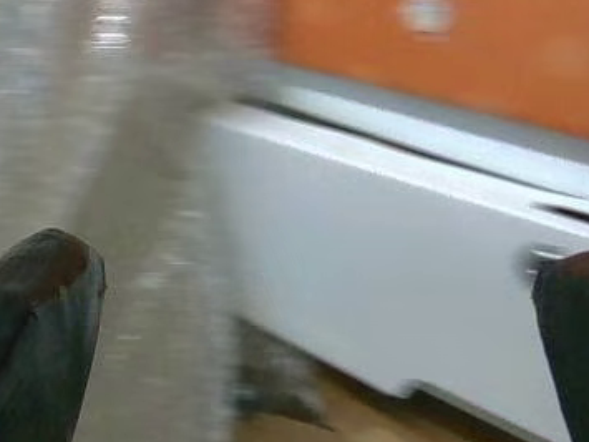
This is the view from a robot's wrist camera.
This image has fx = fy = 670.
Measured from the camera, is the spot at (408, 359) farther than the spot at (15, 301)?
Yes
Work out how far the spot at (243, 15) is from the camera's viewpoint. In millimeters, please.
320 mm
What's the camera's distance to the spot at (229, 145) (millimeters)?
340 mm
